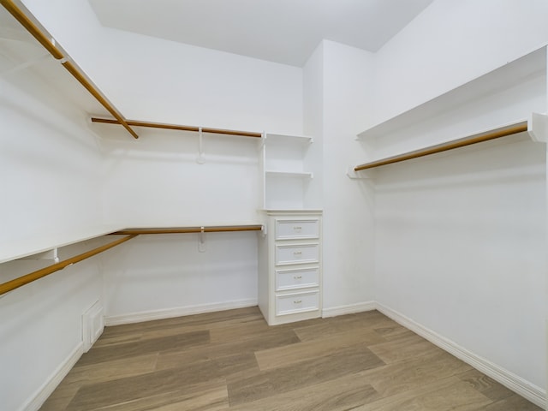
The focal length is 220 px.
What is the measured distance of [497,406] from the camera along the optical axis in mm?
1138

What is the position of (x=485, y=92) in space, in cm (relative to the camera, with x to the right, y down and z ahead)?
(133, -72, 137)

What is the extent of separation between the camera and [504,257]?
1299mm

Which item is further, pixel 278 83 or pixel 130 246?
pixel 278 83

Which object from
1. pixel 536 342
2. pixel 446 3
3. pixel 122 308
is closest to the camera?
pixel 536 342

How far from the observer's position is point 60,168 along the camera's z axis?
1.39 metres

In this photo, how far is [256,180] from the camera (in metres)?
2.36

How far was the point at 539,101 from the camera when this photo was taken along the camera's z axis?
3.83ft

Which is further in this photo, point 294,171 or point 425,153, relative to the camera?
point 294,171

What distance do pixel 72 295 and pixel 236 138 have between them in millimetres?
1805

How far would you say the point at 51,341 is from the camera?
1.26 m

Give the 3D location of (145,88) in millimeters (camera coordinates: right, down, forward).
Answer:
(-1232, -1118, 2080)

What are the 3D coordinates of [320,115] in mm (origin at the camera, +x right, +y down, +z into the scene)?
(466, -902, 2172)

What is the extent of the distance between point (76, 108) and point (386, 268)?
2913 mm

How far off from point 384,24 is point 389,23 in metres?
0.04

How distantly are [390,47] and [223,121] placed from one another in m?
1.79

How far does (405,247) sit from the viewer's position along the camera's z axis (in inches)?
76.8

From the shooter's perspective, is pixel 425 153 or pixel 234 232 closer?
pixel 425 153

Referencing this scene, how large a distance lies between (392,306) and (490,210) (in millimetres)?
1196

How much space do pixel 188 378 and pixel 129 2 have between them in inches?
110

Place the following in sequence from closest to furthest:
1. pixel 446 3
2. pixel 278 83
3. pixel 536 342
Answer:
pixel 536 342 < pixel 446 3 < pixel 278 83

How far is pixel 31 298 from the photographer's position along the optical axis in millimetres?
1127

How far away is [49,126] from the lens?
1283 millimetres
